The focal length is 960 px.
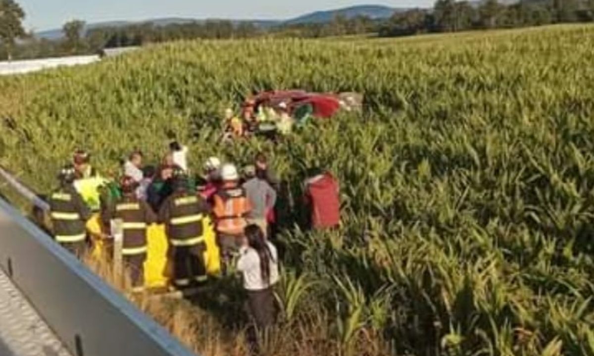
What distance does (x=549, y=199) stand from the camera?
10906mm

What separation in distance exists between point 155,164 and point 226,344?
9825mm

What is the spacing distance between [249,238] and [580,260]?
2992 mm

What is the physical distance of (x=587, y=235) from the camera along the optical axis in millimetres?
9539

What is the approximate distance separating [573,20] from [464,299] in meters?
66.7

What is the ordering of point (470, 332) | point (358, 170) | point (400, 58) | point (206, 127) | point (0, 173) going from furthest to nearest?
point (400, 58) > point (206, 127) > point (0, 173) > point (358, 170) > point (470, 332)

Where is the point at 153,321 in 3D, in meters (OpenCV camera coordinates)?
(-0.96, 0.96, 6.40)

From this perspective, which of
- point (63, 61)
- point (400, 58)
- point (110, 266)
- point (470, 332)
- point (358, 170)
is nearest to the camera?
point (470, 332)

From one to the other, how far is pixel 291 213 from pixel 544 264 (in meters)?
5.05

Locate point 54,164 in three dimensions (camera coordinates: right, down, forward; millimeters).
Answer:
(-5179, -296, 20422)

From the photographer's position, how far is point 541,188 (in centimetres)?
1162

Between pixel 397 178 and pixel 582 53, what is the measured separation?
42.9 ft

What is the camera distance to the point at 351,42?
4222 cm

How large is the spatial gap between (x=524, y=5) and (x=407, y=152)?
67.0 meters

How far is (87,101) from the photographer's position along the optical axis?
98.9 feet

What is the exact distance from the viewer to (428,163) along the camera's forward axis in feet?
44.8

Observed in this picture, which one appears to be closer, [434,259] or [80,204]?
[434,259]

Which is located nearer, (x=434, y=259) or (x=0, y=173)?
(x=434, y=259)

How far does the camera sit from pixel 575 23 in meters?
66.1

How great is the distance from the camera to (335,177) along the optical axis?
44.7ft

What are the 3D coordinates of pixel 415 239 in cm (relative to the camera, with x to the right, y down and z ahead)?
(122, 63, 988)

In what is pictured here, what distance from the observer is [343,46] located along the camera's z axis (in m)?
35.9

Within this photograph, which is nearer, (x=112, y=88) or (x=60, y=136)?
(x=60, y=136)
